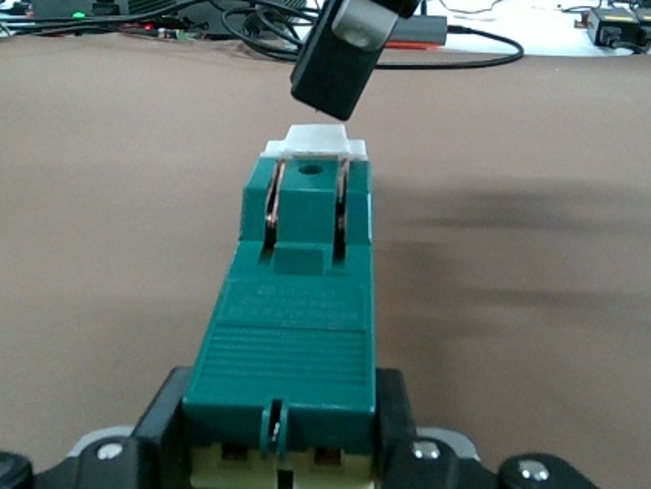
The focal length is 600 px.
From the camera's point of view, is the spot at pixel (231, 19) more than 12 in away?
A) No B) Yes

B

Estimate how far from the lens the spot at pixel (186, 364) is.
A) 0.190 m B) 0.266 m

A

